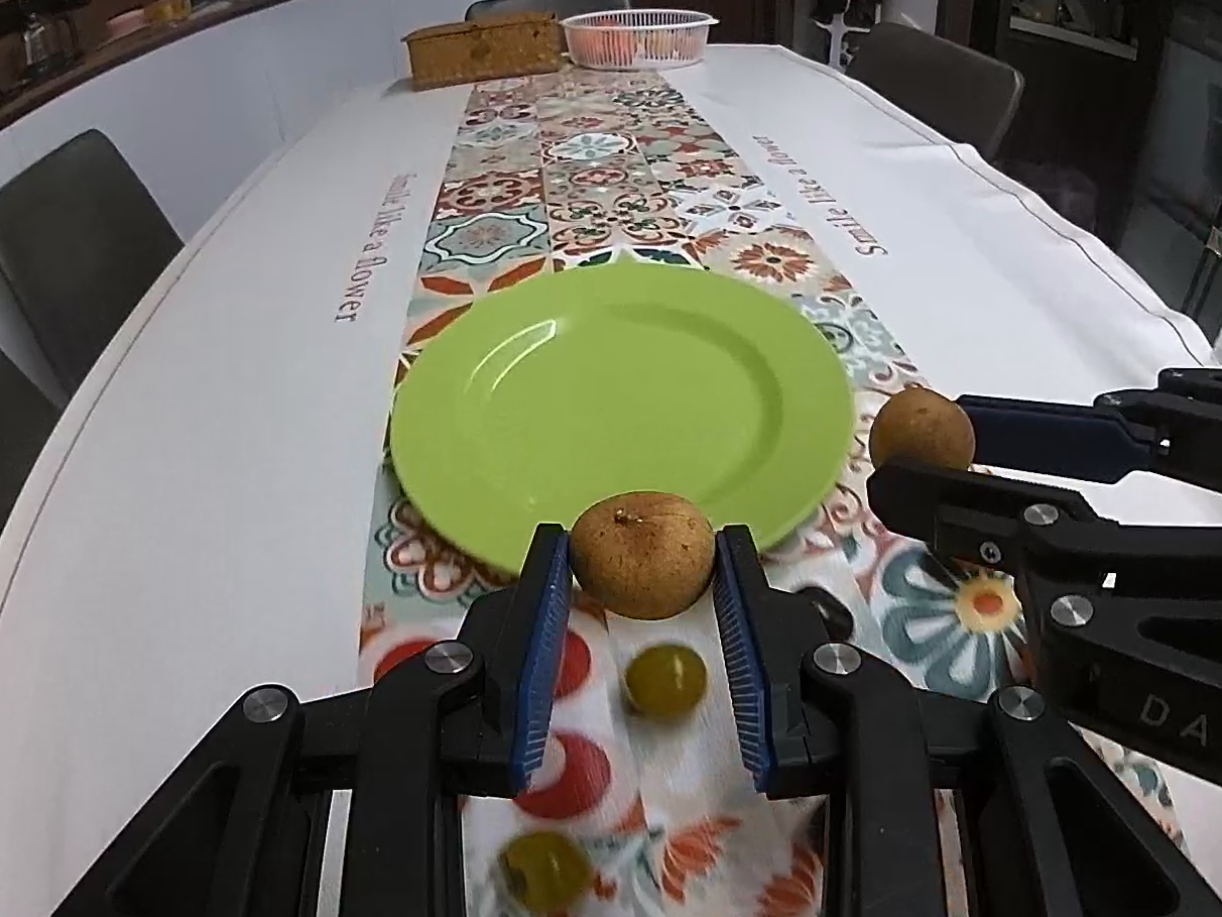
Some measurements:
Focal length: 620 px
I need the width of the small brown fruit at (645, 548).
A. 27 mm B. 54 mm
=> A
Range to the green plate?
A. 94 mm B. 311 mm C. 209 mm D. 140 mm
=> B
